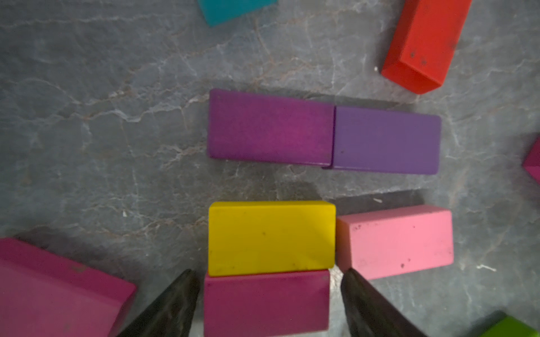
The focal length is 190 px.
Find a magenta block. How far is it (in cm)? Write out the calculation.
Pixel: (266, 303)
Endpoints: (204, 307), (329, 302)
Size in the image = √((329 − 204)² + (307 − 302)²) = 125 px
Actual size ≈ 5.9 cm
Depth = focal length × actual size ÷ size in the image = 190 × 5.9 ÷ 125 = 9.0 cm
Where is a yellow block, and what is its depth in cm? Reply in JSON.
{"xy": [271, 237], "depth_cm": 8.8}
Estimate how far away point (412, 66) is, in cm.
9.7
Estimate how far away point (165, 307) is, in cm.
6.9
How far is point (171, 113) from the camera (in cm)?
9.4
